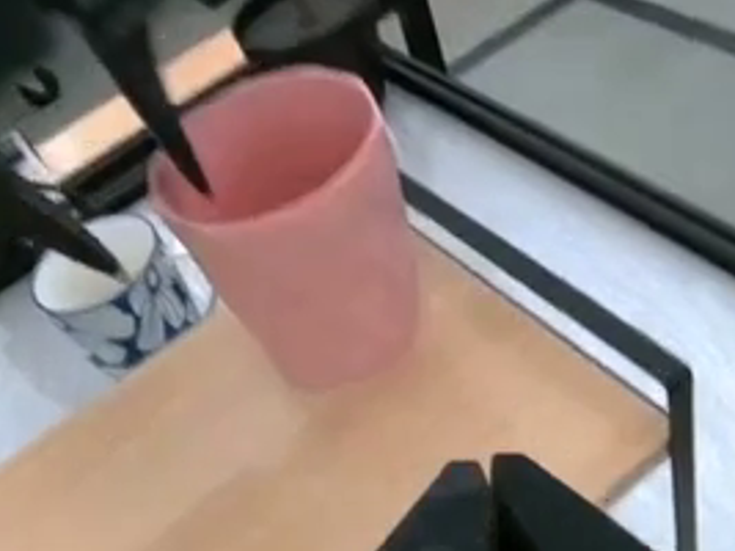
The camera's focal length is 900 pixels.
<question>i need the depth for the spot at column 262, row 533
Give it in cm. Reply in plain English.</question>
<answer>The spot at column 262, row 533 appears at a camera distance of 32.2 cm.</answer>
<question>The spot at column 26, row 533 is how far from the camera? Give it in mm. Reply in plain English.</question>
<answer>The z-distance from the camera to the spot at column 26, row 533 is 355 mm.</answer>
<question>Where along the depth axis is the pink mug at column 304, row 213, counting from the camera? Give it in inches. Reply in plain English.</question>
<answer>The pink mug at column 304, row 213 is at a depth of 11.7 in.</answer>
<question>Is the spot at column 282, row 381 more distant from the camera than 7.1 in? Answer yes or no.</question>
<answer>yes</answer>
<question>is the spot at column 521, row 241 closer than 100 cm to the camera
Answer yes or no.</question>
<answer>yes</answer>
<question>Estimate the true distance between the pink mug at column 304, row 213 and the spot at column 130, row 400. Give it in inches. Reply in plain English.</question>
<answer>The pink mug at column 304, row 213 and the spot at column 130, row 400 are 5.8 in apart.</answer>
